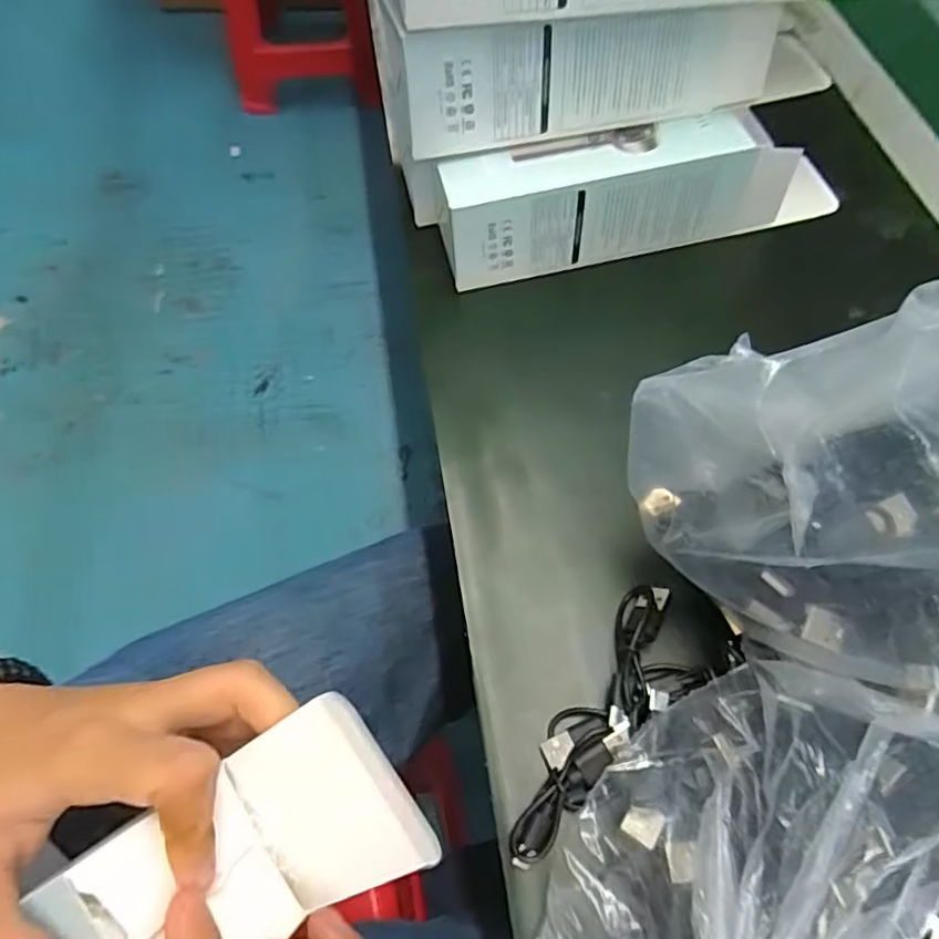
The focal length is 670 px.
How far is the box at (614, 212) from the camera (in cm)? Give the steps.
Endpoints: (438, 229), (806, 156)
Physical size ~ 20.7 cm
Size in the image = sqrt((806 - 438)**2 + (229 - 156)**2) = 375 px
Depth = focal length * physical size / size in the image = 670 * 20.7 / 375 = 37.0 cm
